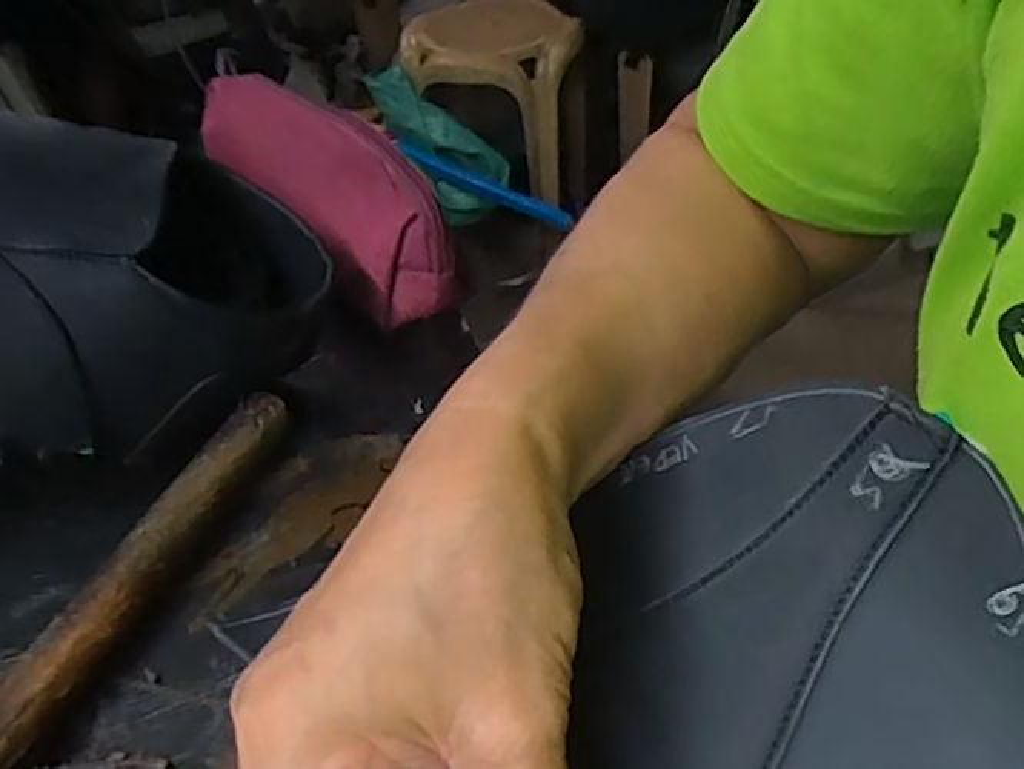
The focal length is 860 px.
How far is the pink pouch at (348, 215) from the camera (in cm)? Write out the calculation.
Edges: (219, 76), (449, 307)
Real size ≈ 17.8 cm
Size in the image = √((449 − 219)² + (307 − 76)²) = 326 px
Distance from the camera = focal length × real size ÷ size in the image = 860 × 17.8 ÷ 326 = 47.0 cm
